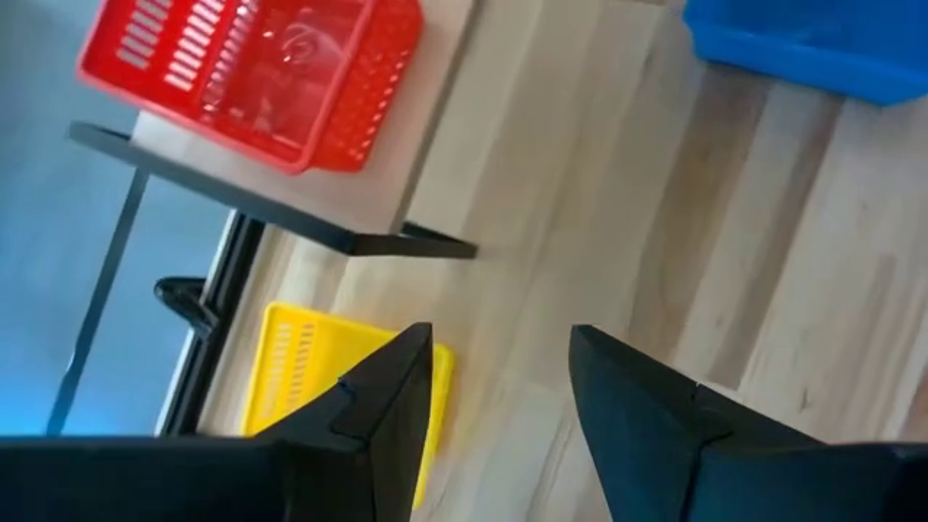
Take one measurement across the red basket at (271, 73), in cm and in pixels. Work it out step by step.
True size ≈ 14.4 cm
Opposite edges: (100, 87), (395, 87)
Size in pixels = 395 - 100 = 295 px
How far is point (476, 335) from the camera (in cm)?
37.2
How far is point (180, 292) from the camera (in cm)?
43.3
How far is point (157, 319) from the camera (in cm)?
160.3
